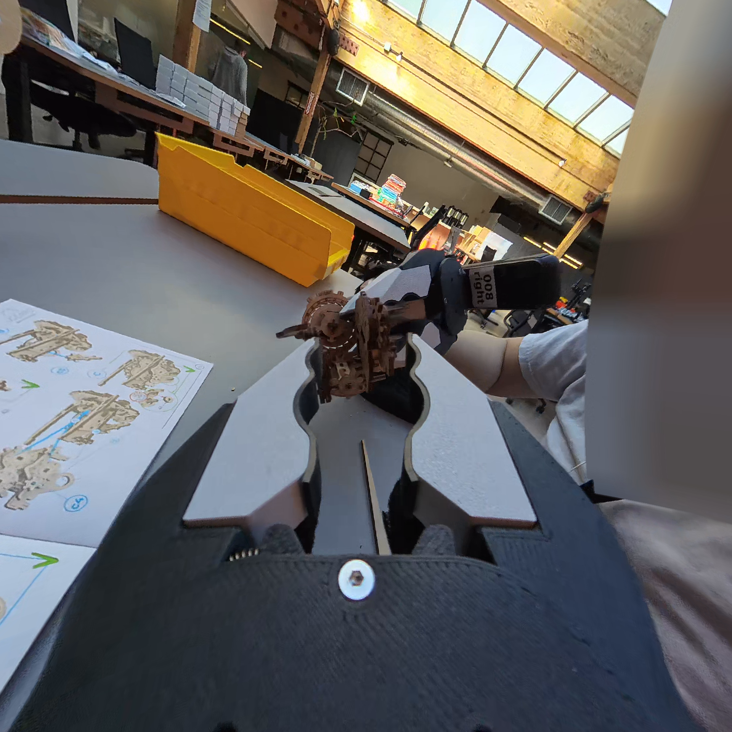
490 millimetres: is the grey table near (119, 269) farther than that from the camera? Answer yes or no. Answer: No
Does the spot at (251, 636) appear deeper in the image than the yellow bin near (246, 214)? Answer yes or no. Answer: No
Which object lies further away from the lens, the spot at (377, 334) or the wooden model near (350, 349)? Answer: wooden model near (350, 349)
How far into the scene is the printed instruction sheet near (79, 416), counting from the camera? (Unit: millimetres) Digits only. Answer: 180
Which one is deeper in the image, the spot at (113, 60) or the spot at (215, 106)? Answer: spot at (113, 60)
